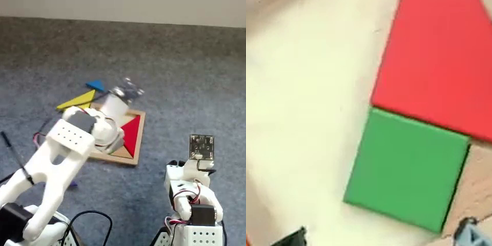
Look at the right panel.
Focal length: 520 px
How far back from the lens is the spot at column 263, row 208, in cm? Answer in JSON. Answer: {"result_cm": 19.0}
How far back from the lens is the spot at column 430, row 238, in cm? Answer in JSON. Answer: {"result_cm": 18.9}
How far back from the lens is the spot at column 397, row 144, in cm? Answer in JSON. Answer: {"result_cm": 18.2}
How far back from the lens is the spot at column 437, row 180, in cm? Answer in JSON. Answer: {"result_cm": 18.2}
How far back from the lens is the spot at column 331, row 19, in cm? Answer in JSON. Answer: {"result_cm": 19.1}
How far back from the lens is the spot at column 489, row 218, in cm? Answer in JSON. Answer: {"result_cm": 18.2}
